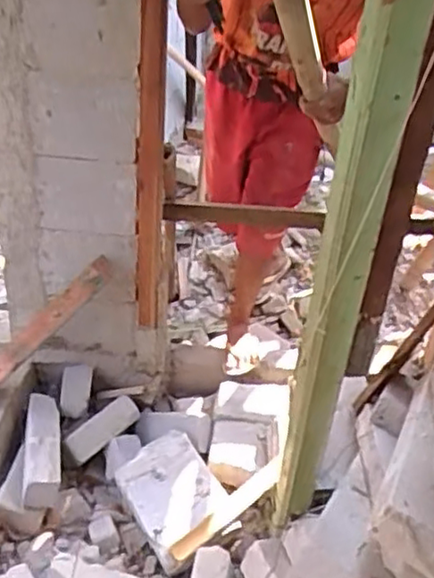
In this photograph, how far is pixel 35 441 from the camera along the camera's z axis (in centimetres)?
166.5

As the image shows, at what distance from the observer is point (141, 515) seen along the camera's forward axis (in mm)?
1585

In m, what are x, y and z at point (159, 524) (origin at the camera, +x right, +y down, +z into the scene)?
(-0.132, 0.537, 1.549)

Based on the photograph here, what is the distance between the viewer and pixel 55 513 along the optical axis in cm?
163.1

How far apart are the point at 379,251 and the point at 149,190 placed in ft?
2.405

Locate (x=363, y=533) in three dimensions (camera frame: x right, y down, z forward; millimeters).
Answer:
(274, 460, 1293)

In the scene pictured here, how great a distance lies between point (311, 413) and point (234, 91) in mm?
912

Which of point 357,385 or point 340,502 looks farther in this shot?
point 357,385

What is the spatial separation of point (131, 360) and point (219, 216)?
0.490m

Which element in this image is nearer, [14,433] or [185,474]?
[185,474]

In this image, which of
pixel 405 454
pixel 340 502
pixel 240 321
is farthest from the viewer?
pixel 240 321

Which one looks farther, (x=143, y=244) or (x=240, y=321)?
(x=240, y=321)

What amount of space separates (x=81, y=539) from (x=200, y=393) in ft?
1.772

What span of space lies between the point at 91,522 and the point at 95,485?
0.134m

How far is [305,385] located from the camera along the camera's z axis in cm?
127.3

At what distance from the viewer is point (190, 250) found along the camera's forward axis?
9.082ft

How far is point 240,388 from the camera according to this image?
1916 mm

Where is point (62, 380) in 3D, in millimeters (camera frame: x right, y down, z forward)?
(-445, 264, 1927)

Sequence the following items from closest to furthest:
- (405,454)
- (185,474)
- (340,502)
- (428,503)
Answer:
(428,503) < (405,454) < (340,502) < (185,474)

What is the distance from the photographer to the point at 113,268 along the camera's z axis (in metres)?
1.720

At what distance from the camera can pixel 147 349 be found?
1900mm

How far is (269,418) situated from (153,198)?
26.82 inches

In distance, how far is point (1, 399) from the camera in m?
1.805
